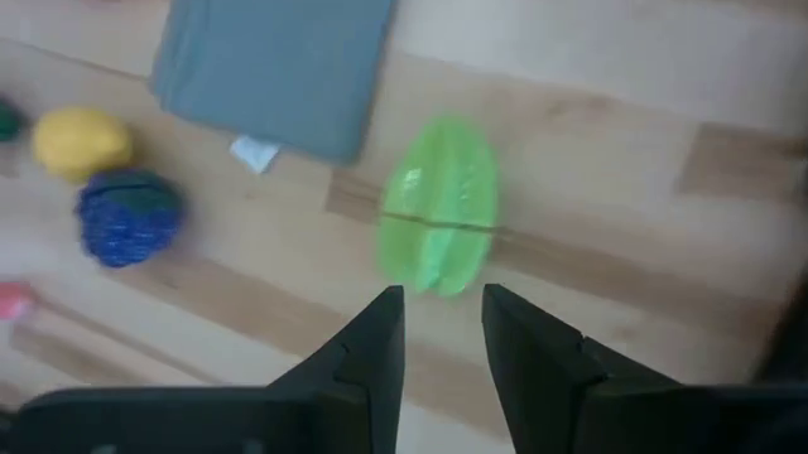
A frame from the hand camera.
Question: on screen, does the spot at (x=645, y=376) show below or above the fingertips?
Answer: Below

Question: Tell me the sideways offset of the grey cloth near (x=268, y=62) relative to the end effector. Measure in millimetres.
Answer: 80 millimetres left

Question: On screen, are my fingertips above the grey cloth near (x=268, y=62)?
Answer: No

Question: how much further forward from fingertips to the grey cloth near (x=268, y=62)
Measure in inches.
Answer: About 4.8 inches

